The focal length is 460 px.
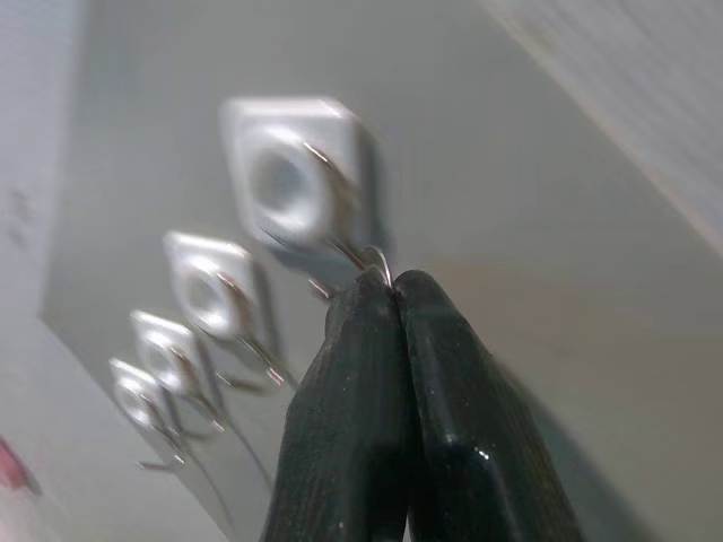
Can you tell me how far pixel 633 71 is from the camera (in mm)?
76

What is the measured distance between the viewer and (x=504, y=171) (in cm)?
9.4

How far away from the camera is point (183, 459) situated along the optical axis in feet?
0.86

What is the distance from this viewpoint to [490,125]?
9.2cm

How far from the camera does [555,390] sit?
4.24 inches

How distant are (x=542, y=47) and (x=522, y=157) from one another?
0.066 ft

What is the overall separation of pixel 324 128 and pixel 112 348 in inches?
8.23

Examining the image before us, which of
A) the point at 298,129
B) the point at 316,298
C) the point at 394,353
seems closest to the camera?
the point at 394,353

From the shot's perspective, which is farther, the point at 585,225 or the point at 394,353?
the point at 585,225

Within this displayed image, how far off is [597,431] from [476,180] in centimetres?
6.5

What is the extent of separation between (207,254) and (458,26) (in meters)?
0.11

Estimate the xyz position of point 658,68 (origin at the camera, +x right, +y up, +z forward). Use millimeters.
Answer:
(49, 33, 74)

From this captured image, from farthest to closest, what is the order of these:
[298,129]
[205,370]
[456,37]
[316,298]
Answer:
[205,370]
[316,298]
[298,129]
[456,37]

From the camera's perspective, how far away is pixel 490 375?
0.07 metres

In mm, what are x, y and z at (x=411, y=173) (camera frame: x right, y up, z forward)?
(12, 22, 106)

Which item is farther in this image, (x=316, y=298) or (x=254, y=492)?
(x=254, y=492)

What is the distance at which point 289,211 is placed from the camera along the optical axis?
0.13 m

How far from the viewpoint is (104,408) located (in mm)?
309

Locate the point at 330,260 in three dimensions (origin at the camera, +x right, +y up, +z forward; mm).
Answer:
(-9, 2, 130)

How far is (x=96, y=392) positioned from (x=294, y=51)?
0.943ft

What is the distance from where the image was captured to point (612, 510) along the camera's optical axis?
112 mm

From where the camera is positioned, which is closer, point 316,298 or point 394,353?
point 394,353

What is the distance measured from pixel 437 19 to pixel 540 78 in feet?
0.08
